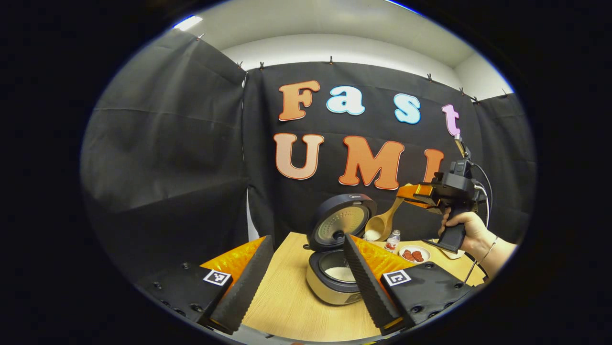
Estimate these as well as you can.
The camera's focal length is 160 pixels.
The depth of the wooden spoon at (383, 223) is 35cm.
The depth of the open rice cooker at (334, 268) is 50cm.
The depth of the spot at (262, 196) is 107cm.
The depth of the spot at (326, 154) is 87cm.
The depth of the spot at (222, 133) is 79cm.
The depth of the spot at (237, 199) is 93cm.
